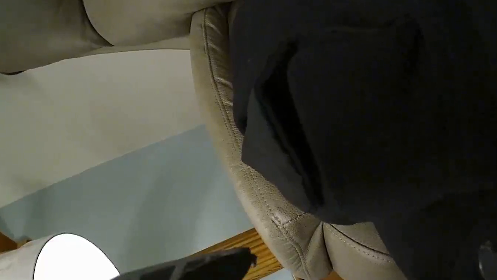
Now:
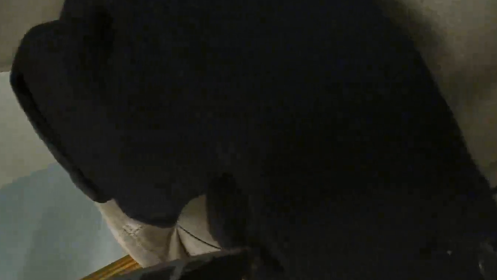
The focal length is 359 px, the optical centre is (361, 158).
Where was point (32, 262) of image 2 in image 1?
[137, 233]
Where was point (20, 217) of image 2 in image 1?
[129, 188]
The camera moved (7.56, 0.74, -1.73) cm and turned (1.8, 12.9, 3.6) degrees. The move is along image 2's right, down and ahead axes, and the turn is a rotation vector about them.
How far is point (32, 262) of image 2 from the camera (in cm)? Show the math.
Same point in image 1: (137, 233)
Lens distortion: too large to triangulate
Estimated depth ≈ 108.4 cm
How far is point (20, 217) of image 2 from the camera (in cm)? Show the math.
Same point in image 1: (129, 188)
Lens distortion: too large to triangulate
Estimated depth ≈ 116.2 cm
